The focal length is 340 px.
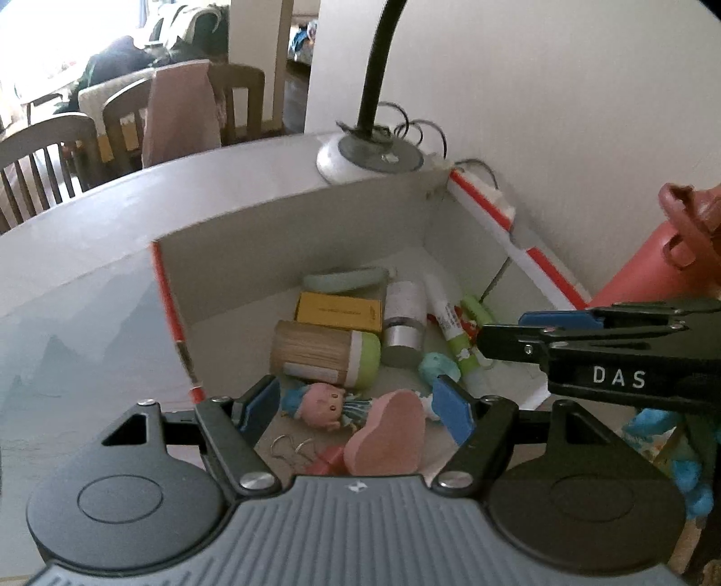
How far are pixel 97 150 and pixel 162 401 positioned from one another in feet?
2.33

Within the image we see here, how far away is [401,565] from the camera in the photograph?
0.127 ft

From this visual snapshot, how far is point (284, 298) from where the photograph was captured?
302 millimetres

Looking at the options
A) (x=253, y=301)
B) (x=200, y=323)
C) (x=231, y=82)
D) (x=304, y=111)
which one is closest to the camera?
(x=200, y=323)

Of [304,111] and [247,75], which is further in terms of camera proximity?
[304,111]

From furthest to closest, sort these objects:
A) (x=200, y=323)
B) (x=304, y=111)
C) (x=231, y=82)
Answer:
(x=304, y=111)
(x=231, y=82)
(x=200, y=323)

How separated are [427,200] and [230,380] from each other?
0.800 ft

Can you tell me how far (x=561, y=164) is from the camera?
0.41 metres

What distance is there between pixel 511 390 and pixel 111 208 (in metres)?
0.51

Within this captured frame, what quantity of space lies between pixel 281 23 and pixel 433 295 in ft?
6.25

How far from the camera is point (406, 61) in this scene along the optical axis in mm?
560

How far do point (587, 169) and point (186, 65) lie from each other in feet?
2.87

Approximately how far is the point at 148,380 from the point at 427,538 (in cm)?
26.7

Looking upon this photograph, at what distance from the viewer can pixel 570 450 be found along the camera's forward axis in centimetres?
6.2

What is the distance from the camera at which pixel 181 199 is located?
366mm

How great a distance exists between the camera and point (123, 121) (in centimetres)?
62.2

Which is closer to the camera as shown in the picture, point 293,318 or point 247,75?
point 293,318

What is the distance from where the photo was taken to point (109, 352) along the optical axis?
240 millimetres

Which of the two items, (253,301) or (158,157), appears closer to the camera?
(253,301)

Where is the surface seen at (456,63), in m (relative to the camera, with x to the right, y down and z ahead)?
(0.176, -0.420, 0.473)

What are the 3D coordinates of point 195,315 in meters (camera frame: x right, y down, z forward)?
(-0.135, 0.013, 0.260)

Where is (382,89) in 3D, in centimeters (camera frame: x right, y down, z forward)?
(5.7, -47.2, 64.9)

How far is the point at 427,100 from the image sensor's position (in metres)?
0.57
